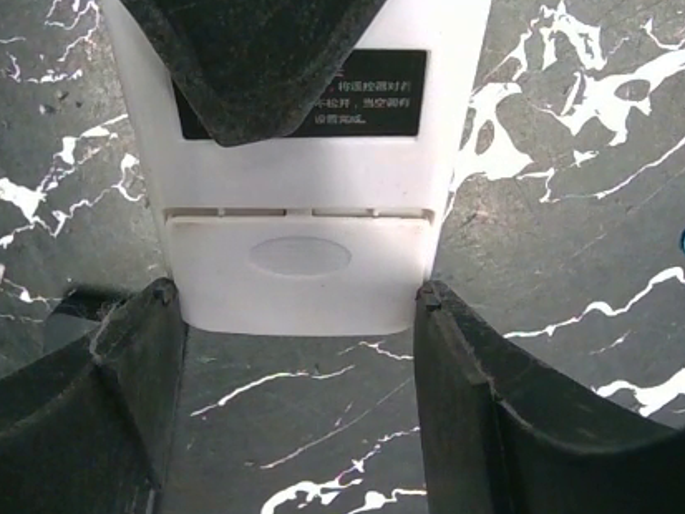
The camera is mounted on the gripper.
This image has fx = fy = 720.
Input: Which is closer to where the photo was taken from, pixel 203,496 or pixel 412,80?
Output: pixel 412,80
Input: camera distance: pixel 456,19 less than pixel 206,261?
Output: yep
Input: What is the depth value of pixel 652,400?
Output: approximately 0.234 metres
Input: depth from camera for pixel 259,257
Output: approximately 0.132 metres
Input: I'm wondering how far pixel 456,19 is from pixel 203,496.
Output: approximately 0.196 metres
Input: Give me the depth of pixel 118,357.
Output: approximately 0.099 metres
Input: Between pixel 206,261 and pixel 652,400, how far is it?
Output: approximately 0.167 metres
